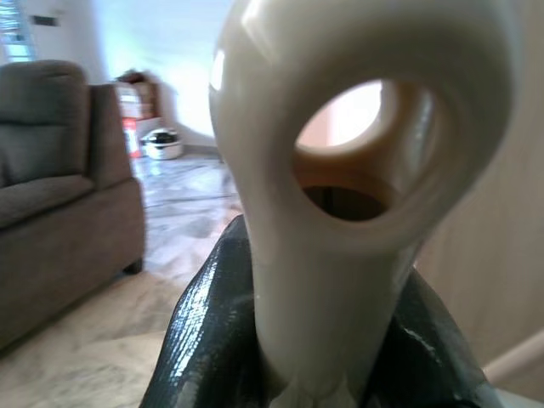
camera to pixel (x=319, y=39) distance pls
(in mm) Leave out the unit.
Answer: 49
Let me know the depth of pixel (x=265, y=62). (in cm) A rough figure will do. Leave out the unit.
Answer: 5
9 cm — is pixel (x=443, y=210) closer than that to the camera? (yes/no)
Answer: Yes.
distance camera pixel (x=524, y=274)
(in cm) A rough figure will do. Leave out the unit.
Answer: 82
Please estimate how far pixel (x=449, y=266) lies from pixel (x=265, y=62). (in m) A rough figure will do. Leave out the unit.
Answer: 0.96
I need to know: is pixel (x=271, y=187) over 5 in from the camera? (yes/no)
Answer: No.
